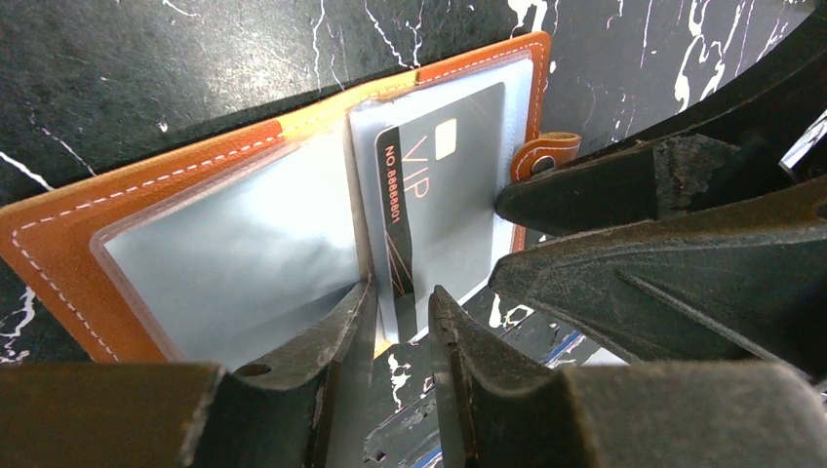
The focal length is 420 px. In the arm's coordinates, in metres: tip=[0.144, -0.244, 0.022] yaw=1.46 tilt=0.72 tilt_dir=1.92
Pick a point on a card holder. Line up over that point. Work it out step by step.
Card holder: pixel (61, 226)
Where the gripper would land: (399, 288)
Offset right in the image ≈ -0.079 m
Offset up in the image ≈ 0.052 m
Image right, in the arm's axes = (cos(yaw), sin(yaw)) = (cos(1.46), sin(1.46)) = (0.111, 0.994)
Image up, in the arm's axes = (-sin(yaw), cos(yaw)) = (-0.994, 0.111)
Move = offset right × image right + offset up × image up = -0.079 × (0.111, 0.994) + 0.052 × (-0.994, 0.111) = (-0.060, -0.073) m
New position = tip + move = (0.144, -0.244) + (-0.060, -0.073) = (0.084, -0.317) m
Length of the move = √((-0.060)² + (-0.073)²) = 0.094 m
Lined up already (within 0.02 m)? 0.094 ≥ 0.02, so no
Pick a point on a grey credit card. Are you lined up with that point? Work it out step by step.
Grey credit card: pixel (438, 151)
Where the gripper would land: (399, 288)
Offset right in the image ≈ 0.016 m
Offset up in the image ≈ 0.047 m
Image right, in the arm's axes = (cos(yaw), sin(yaw)) = (cos(1.46), sin(1.46)) = (0.111, 0.994)
Image up, in the arm's axes = (-sin(yaw), cos(yaw)) = (-0.994, 0.111)
Move = offset right × image right + offset up × image up = 0.016 × (0.111, 0.994) + 0.047 × (-0.994, 0.111) = (-0.045, 0.021) m
New position = tip + move = (0.144, -0.244) + (-0.045, 0.021) = (0.099, -0.223) m
Length of the move = √((-0.045)² + 0.021²) = 0.050 m
Lined up (within 0.02 m)? 0.050 ≥ 0.02, so no
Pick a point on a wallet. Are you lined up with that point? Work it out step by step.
Wallet: pixel (190, 253)
Where the gripper would land: (399, 288)
Offset right in the image ≈ -0.060 m
Offset up in the image ≈ 0.038 m
Image right, in the arm's axes = (cos(yaw), sin(yaw)) = (cos(1.46), sin(1.46)) = (0.111, 0.994)
Image up, in the arm's axes = (-sin(yaw), cos(yaw)) = (-0.994, 0.111)
Move = offset right × image right + offset up × image up = -0.060 × (0.111, 0.994) + 0.038 × (-0.994, 0.111) = (-0.044, -0.055) m
New position = tip + move = (0.144, -0.244) + (-0.044, -0.055) = (0.100, -0.299) m
Length of the move = √((-0.044)² + (-0.055)²) = 0.070 m
Lined up (within 0.02 m)? 0.070 ≥ 0.02, so no
